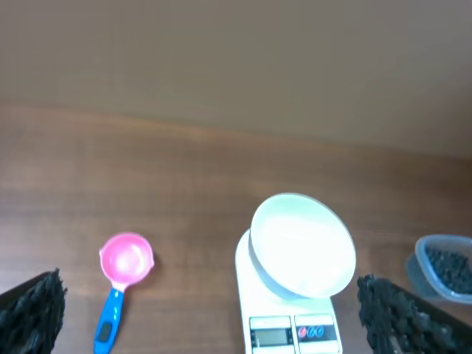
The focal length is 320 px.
side-to-side offset of the pink scoop at column 127, row 262 from fingertips
(in m)
0.143 m to the left.
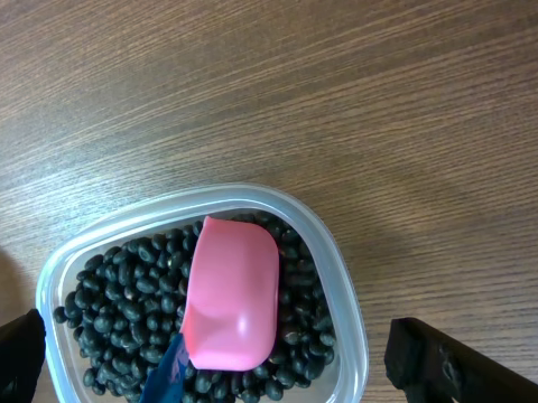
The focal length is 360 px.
side-to-side offset of the bowl at column 182, row 207 from fingertips
(in m)
0.019 m to the left.
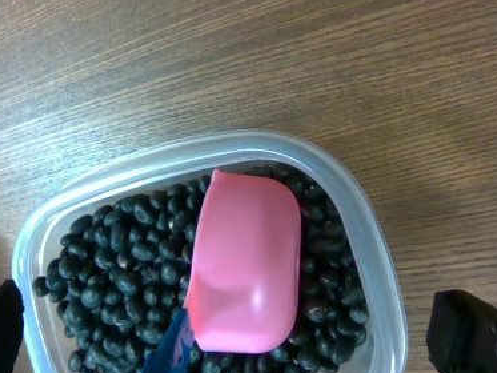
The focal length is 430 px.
side-to-side offset of the pink scoop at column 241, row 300 from fingertips
(in m)
0.003 m to the right.
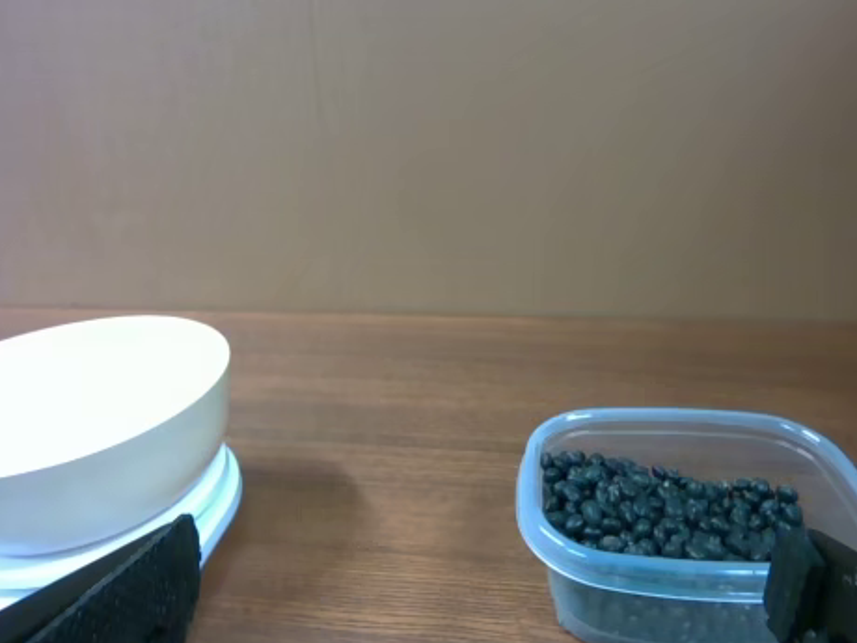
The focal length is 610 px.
side-to-side offset of the bowl at column 66, row 422 from fingertips
(in m)
0.271 m to the left.
